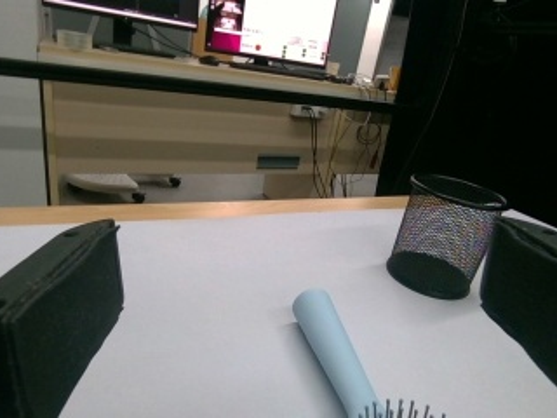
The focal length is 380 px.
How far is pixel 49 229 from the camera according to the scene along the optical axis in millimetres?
344

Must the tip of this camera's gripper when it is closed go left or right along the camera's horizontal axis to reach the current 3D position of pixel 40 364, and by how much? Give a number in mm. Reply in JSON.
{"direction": "left", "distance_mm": 43}

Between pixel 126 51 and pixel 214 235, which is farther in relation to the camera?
pixel 126 51

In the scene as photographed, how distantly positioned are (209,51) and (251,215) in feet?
4.54

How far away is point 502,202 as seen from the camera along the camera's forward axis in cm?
34.8

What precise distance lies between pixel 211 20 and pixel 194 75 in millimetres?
412

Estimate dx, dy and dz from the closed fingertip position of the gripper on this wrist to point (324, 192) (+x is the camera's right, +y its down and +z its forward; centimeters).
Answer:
(21.4, -8.6, 171.6)

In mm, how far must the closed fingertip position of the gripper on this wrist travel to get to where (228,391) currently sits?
147

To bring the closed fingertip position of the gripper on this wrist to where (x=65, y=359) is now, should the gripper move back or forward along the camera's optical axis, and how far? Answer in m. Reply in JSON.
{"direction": "back", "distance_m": 0.048}

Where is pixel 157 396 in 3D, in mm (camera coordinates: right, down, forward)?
(-67, 103, 203)

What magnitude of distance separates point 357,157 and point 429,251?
4.906ft

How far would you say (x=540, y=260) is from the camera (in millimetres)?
78

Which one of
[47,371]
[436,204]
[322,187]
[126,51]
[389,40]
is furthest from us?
[389,40]

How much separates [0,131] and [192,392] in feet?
4.04

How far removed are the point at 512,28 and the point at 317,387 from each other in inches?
52.67

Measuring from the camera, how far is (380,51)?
2873 millimetres

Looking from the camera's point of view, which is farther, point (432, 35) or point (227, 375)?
point (432, 35)

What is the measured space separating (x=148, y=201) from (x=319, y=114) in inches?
37.44

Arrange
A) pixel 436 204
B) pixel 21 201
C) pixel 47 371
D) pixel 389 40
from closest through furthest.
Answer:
1. pixel 47 371
2. pixel 436 204
3. pixel 21 201
4. pixel 389 40

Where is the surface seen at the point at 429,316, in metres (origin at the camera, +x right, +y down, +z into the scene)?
(0.128, 0.092, 0.328)

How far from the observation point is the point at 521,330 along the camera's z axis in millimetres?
82

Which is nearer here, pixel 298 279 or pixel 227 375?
pixel 227 375

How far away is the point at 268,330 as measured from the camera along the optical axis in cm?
27.3

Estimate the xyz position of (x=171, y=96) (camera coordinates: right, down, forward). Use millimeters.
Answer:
(-386, -404, 1337)

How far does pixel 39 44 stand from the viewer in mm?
1063

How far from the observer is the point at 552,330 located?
0.07m

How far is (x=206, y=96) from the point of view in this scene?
4.587 feet
